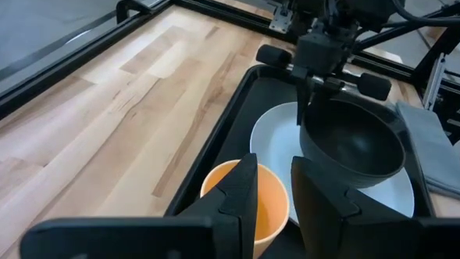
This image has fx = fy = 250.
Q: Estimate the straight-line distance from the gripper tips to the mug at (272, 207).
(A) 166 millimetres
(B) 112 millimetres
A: A
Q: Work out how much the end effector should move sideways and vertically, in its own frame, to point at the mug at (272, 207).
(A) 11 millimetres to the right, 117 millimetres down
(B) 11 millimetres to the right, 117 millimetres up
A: A
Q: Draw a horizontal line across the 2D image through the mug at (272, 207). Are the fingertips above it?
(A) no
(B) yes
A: B
